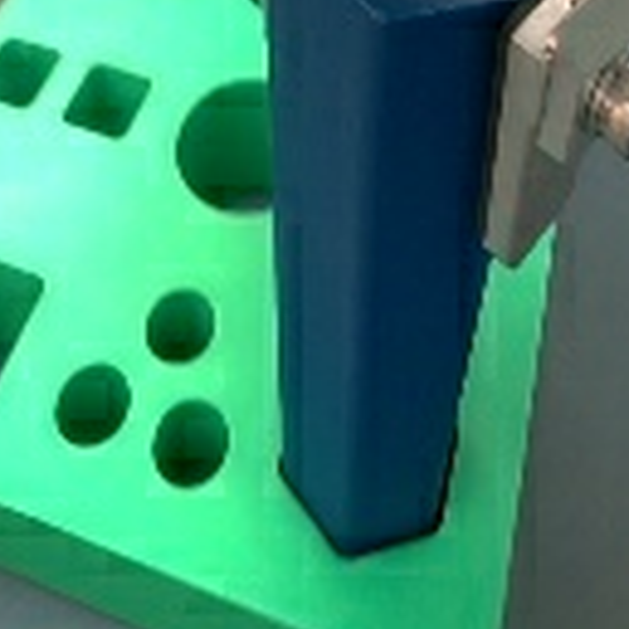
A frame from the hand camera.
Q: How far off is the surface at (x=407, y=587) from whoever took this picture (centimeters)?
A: Looks like 20.3 centimeters.
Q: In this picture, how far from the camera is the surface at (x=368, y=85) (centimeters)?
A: 11.3 centimeters or so.
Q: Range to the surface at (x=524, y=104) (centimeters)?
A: I'd say 11.1 centimeters.
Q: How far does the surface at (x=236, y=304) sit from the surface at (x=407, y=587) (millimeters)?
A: Roughly 85 millimeters.
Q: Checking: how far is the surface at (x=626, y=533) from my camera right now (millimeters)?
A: Maybe 260 millimeters.
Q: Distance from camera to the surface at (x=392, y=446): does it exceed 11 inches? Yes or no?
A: No.
